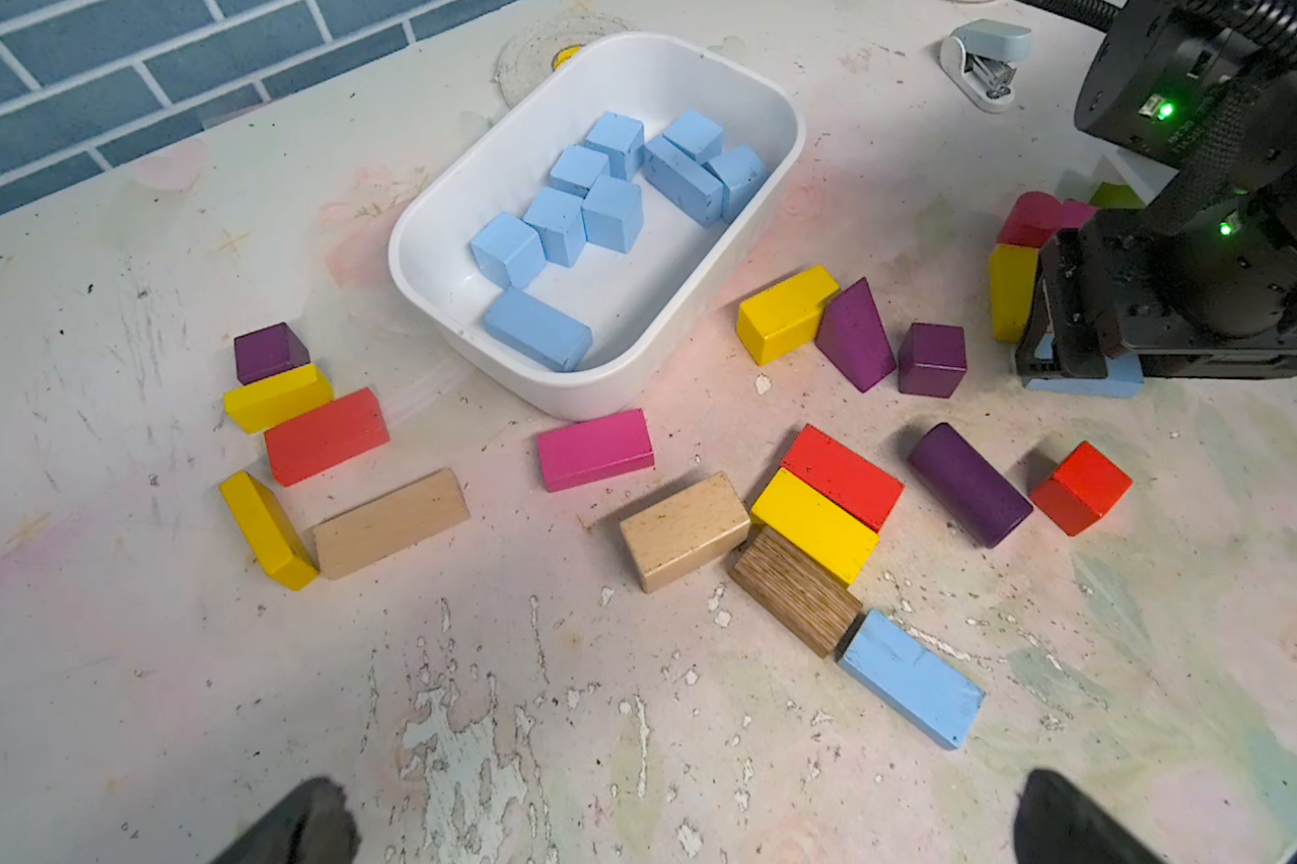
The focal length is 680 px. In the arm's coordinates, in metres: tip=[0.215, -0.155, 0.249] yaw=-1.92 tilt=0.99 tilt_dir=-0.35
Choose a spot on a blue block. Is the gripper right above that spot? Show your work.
Blue block: at (933, 696)
Going straight down, the gripper lands at: (676, 807)
Gap right in the picture ≈ 0.116 m
Gap up in the picture ≈ 0.040 m
Picture right, in the arm's axes = (cos(yaw), sin(yaw)) = (cos(-1.92), sin(-1.92)) = (-0.342, -0.940)
Picture up, in the arm's axes = (-sin(yaw), cos(yaw)) = (0.940, -0.342)
Move = gap right × picture right + gap up × picture up = 0.116 × (-0.342, -0.940) + 0.040 × (0.940, -0.342) = (-0.002, -0.123) m
New position = tip + move = (0.215, -0.155) + (-0.002, -0.123) = (0.213, -0.278) m
Length of the move = √((-0.002)² + (-0.123)²) = 0.123 m
Lined up (within 0.02 m)? 0.123 ≥ 0.02, so no
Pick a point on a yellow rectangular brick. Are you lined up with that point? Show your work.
Yellow rectangular brick: at (791, 506)
Going straight down, the gripper lands at: (676, 807)
Gap right in the picture ≈ 0.058 m
Gap up in the picture ≈ 0.123 m
Picture right, in the arm's axes = (cos(yaw), sin(yaw)) = (cos(-1.92), sin(-1.92)) = (-0.342, -0.940)
Picture up, in the arm's axes = (-sin(yaw), cos(yaw)) = (0.940, -0.342)
Move = gap right × picture right + gap up × picture up = 0.058 × (-0.342, -0.940) + 0.123 × (0.940, -0.342) = (0.096, -0.097) m
New position = tip + move = (0.215, -0.155) + (0.096, -0.097) = (0.311, -0.252) m
Length of the move = √(0.096² + (-0.097)²) = 0.136 m
Lined up (within 0.02 m)? 0.136 ≥ 0.02, so no
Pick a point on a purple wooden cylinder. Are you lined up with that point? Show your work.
Purple wooden cylinder: at (980, 497)
Going straight down, the gripper lands at: (676, 807)
Gap right in the picture ≈ 0.151 m
Gap up in the picture ≈ 0.123 m
Picture right, in the arm's axes = (cos(yaw), sin(yaw)) = (cos(-1.92), sin(-1.92)) = (-0.342, -0.940)
Picture up, in the arm's axes = (-sin(yaw), cos(yaw)) = (0.940, -0.342)
Move = gap right × picture right + gap up × picture up = 0.151 × (-0.342, -0.940) + 0.123 × (0.940, -0.342) = (0.064, -0.184) m
New position = tip + move = (0.215, -0.155) + (0.064, -0.184) = (0.279, -0.339) m
Length of the move = √(0.064² + (-0.184)²) = 0.195 m
Lined up (within 0.02 m)? 0.195 ≥ 0.02, so no
